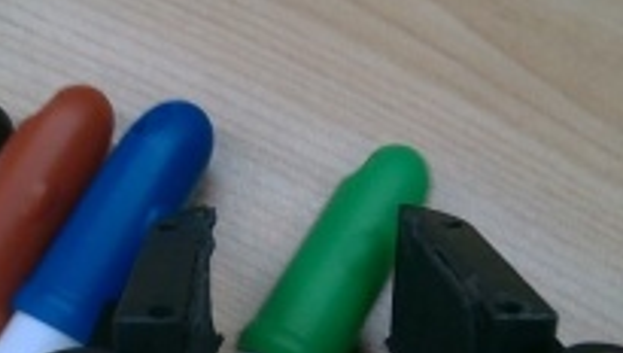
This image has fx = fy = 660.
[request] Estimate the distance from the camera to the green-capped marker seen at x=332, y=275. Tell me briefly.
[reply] Approximately 110 mm.
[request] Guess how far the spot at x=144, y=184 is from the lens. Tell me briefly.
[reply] Estimated at 108 mm.
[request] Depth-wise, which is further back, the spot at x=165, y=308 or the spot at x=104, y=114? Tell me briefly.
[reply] The spot at x=104, y=114 lies farther out.
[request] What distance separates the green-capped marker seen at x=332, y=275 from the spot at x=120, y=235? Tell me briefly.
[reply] It's about 36 mm.
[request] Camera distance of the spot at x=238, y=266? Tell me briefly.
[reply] Depth: 122 mm.
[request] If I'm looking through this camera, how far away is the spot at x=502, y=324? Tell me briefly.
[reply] 68 mm or so.
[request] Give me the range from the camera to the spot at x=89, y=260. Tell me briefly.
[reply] It's about 101 mm away.
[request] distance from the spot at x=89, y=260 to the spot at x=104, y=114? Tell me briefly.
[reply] roughly 29 mm
